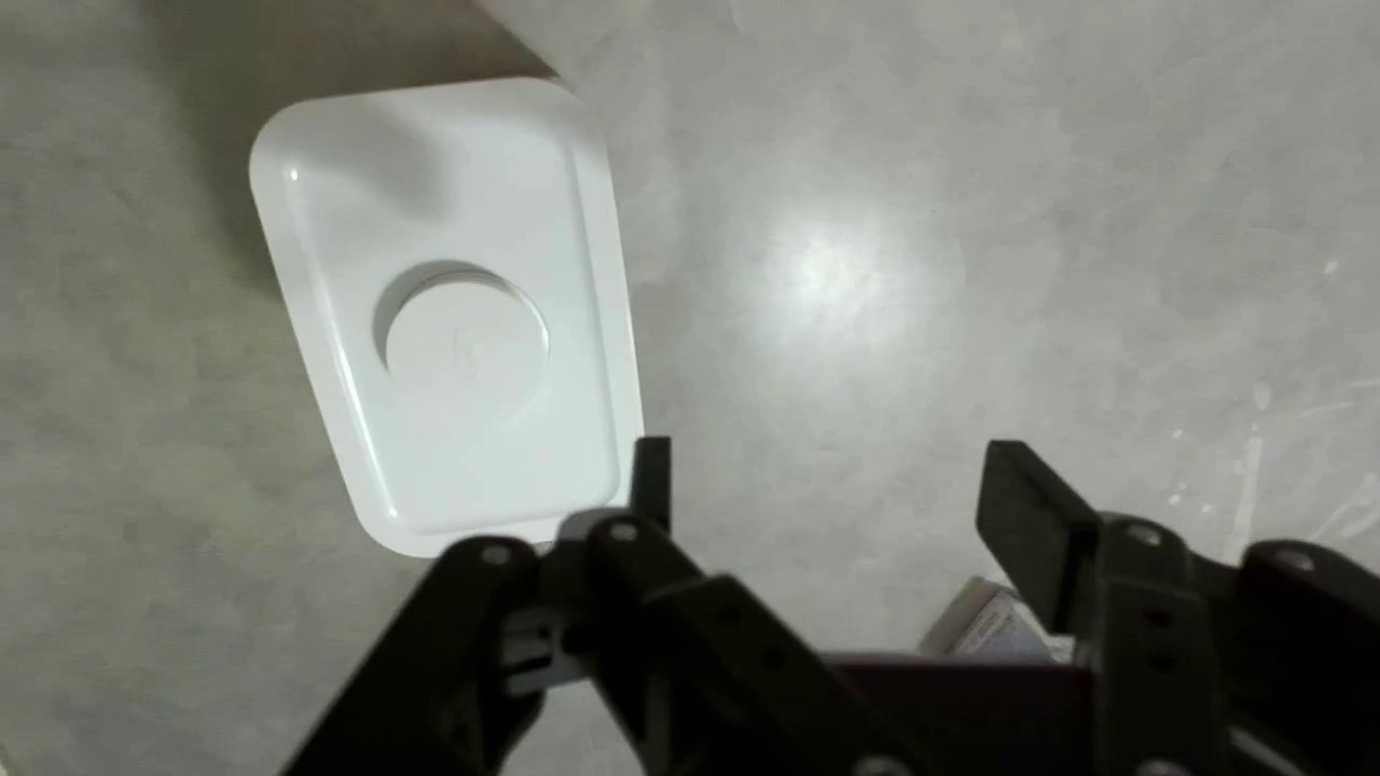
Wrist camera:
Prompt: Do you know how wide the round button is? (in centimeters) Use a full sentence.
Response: The round button is approximately 5 cm in width.

